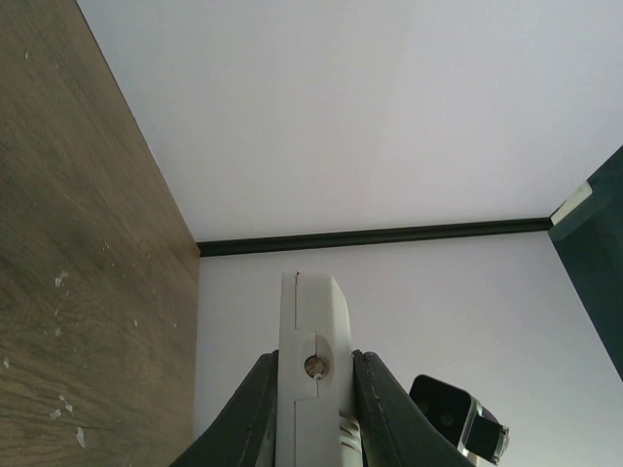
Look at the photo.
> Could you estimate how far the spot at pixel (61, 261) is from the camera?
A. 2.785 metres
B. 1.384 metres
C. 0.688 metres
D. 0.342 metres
D
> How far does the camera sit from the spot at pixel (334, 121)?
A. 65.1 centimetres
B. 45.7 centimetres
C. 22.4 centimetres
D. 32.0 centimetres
A
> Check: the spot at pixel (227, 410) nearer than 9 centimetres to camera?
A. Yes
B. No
A
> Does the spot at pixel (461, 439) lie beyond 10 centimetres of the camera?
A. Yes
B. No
A
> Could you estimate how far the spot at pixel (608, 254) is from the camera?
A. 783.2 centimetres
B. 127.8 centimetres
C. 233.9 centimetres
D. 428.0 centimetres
C
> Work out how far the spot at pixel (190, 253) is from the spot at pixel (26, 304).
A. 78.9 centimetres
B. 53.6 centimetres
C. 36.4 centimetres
B
